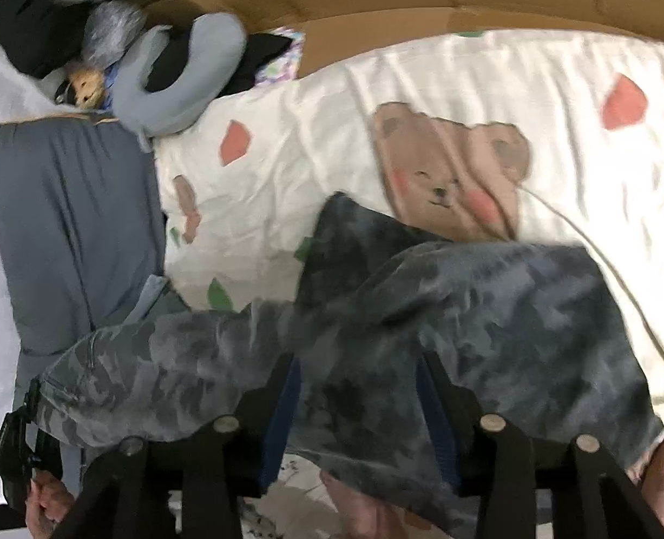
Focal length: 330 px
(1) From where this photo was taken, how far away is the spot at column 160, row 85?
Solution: 46.8 cm
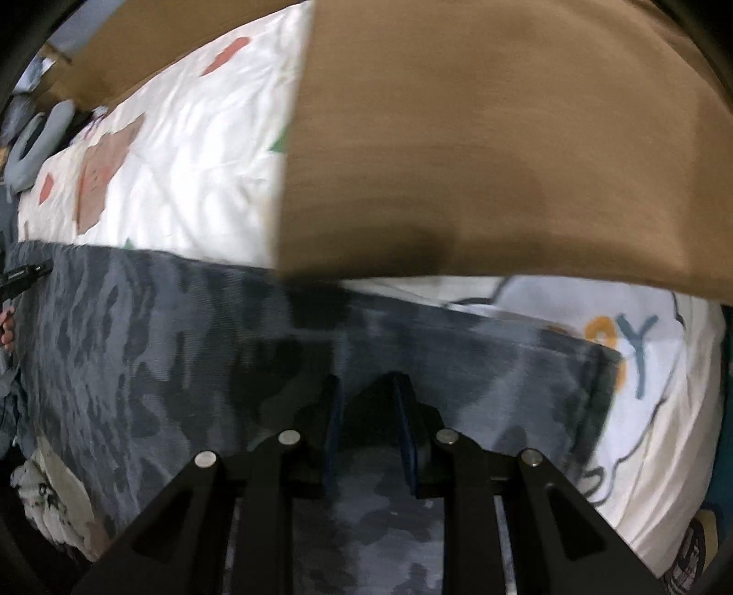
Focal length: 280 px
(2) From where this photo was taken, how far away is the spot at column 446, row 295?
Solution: 12.7 cm
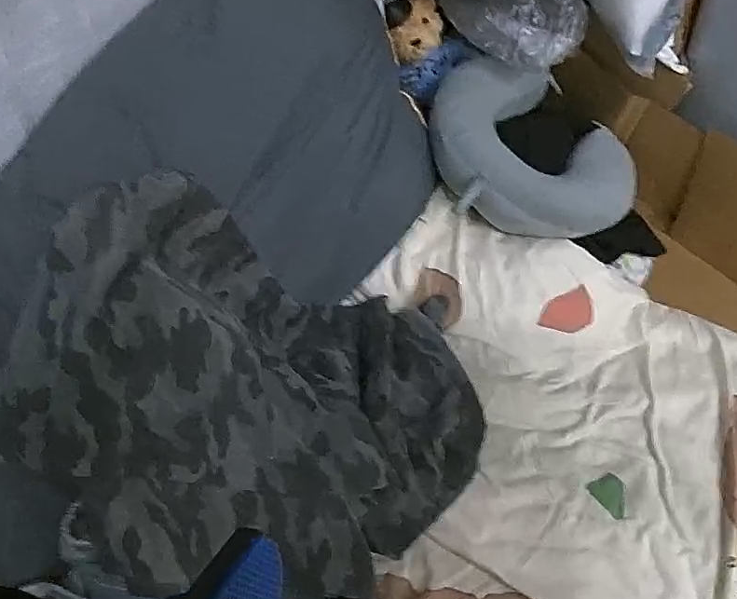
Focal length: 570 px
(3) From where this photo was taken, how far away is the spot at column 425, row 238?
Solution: 73.4 cm
